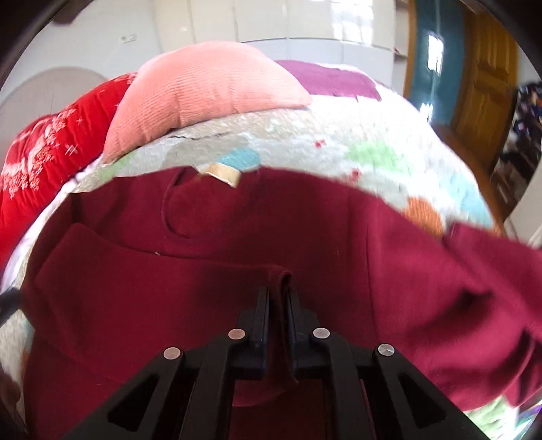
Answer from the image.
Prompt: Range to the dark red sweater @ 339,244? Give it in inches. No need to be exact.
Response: about 5 inches

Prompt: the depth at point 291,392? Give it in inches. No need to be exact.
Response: about 4 inches

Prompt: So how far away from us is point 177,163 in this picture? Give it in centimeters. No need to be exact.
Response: about 25 centimeters

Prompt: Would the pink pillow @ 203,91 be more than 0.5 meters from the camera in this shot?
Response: no

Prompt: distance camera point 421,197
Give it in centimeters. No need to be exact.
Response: about 18 centimeters

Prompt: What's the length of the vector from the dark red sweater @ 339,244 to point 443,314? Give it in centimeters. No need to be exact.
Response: about 9 centimeters

